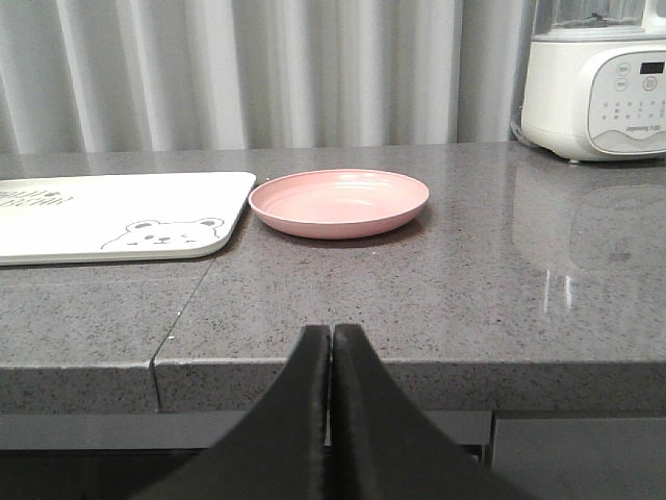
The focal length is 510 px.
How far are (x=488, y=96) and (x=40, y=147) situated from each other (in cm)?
81.7

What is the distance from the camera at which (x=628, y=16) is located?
2.414 feet

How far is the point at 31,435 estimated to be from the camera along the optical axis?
370 mm

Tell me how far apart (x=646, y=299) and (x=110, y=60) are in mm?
885

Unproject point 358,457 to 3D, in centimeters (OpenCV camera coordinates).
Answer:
(0.3, 2.9, 6.8)

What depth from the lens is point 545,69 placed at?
28.87 inches

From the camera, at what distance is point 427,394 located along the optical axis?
0.334 metres

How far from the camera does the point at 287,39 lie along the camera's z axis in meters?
0.863

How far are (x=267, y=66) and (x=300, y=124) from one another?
4.42 inches

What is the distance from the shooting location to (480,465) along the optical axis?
0.068 m

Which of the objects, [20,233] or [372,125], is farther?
[372,125]

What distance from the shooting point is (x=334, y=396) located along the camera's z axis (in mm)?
100

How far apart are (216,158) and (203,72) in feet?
0.542

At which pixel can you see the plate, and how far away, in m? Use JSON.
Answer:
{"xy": [338, 203], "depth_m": 0.594}

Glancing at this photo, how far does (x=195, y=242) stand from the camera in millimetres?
505

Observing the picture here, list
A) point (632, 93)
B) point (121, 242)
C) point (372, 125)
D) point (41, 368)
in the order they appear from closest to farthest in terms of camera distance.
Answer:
point (41, 368), point (121, 242), point (632, 93), point (372, 125)

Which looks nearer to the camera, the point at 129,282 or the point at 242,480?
the point at 242,480

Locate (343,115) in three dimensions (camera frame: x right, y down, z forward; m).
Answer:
(0.018, -0.212, 0.925)
